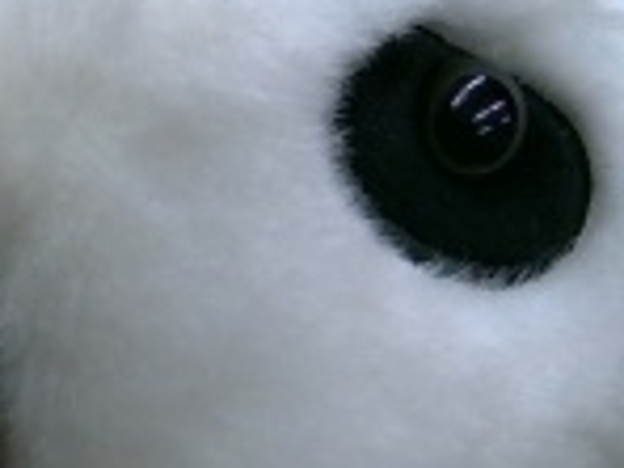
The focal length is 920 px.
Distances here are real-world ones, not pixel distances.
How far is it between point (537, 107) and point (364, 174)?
19 millimetres

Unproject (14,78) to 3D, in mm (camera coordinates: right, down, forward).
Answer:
(-30, -16, 91)

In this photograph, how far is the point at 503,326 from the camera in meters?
0.087

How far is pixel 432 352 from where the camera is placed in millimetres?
84

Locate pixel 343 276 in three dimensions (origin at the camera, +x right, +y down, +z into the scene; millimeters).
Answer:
(3, 4, 83)

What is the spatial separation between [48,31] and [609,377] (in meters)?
0.061

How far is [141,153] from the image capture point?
0.085m

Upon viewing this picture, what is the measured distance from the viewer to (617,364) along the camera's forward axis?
80 mm

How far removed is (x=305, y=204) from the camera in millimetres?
83

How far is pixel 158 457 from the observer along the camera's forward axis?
0.086m

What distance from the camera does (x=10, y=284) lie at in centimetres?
8.3

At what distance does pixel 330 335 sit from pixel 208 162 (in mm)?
19

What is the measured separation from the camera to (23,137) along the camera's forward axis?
91 mm

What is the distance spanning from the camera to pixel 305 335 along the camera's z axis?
0.083 m

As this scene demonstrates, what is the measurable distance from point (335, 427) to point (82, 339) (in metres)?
0.026

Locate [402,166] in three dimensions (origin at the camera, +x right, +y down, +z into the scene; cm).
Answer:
(0.8, -0.6, 8.8)

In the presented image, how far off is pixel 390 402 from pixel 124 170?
0.033 metres
